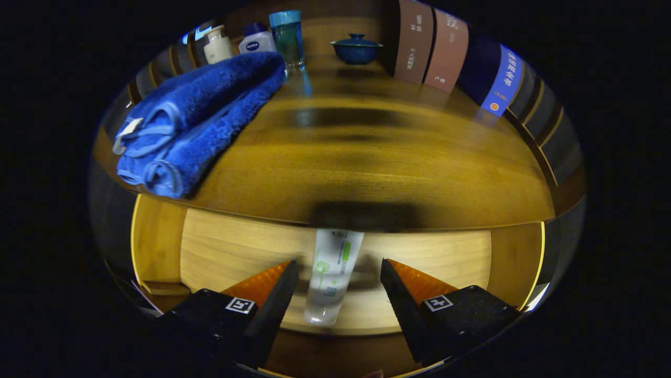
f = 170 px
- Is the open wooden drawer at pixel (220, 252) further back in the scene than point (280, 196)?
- Yes.
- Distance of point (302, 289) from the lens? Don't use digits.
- Sixteen centimetres.
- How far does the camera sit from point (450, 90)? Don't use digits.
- Fifteen centimetres.
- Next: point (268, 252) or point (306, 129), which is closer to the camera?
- Point (306, 129).
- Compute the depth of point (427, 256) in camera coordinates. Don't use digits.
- Seventeen centimetres.
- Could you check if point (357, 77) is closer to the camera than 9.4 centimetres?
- No.
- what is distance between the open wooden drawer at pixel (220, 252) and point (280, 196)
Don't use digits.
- Eighteen centimetres.
